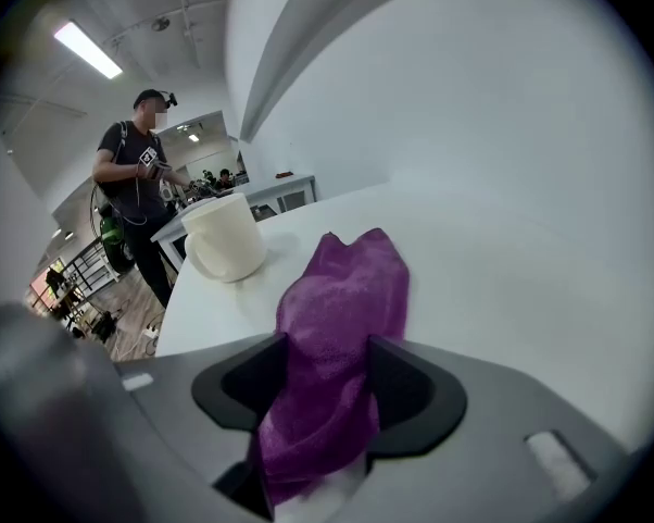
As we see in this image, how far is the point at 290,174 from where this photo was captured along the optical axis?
1162 millimetres

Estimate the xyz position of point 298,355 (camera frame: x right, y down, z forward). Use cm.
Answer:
(-1.8, 5.7, 9.2)

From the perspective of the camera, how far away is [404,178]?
413 millimetres

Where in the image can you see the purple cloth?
(341, 307)

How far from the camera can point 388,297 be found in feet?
0.371

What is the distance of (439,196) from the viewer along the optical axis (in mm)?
335

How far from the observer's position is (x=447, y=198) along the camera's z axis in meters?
0.320

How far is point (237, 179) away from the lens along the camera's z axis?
10.004 ft

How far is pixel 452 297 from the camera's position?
130 mm

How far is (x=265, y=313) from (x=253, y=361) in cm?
9.4

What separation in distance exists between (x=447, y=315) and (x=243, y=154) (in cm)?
357.5

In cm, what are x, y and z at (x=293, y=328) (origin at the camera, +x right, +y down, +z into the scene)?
(-2.1, 4.3, 10.0)

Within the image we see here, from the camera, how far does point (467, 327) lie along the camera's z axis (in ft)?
0.341

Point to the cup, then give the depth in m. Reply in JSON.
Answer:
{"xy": [226, 237], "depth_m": 0.161}

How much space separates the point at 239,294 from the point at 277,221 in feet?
0.668

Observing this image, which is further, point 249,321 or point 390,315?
point 249,321

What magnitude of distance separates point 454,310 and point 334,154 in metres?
0.741

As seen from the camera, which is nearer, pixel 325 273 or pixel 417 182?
pixel 325 273

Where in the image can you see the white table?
(500, 265)

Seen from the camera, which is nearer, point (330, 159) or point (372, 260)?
point (372, 260)
